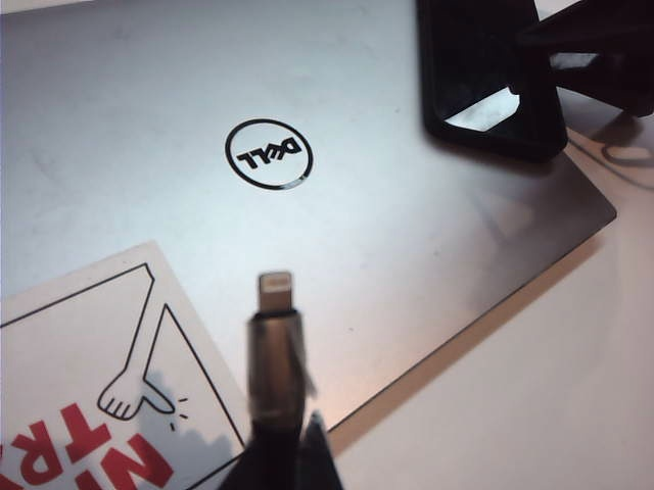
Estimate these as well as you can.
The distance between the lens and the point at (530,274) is 22.4 centimeters.
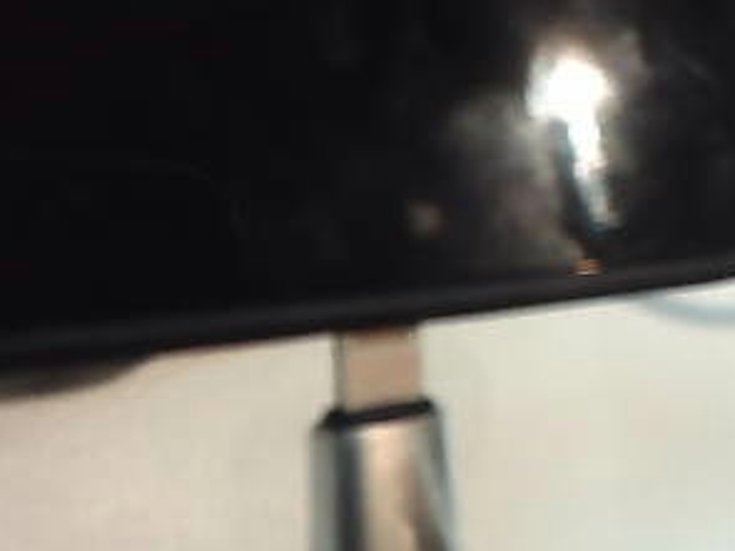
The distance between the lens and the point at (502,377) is 19.4 centimeters.
